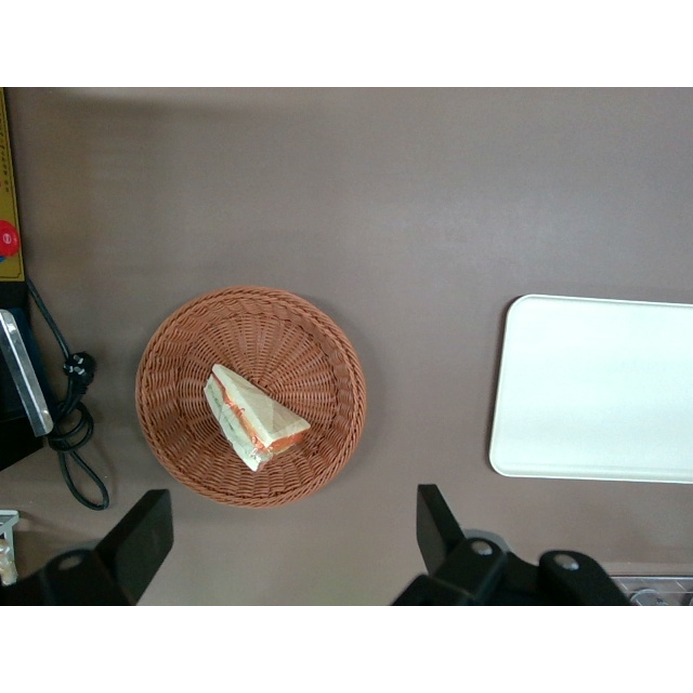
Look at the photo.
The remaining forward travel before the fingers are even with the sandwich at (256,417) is 31.4 cm.
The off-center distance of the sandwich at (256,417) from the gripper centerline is 9.4 cm left.
